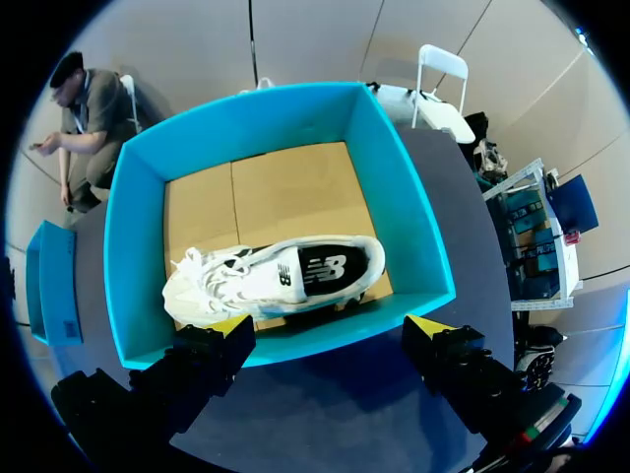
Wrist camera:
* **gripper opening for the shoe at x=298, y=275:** 2.7 inches.
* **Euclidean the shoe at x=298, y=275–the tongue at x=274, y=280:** 1.0 inches.
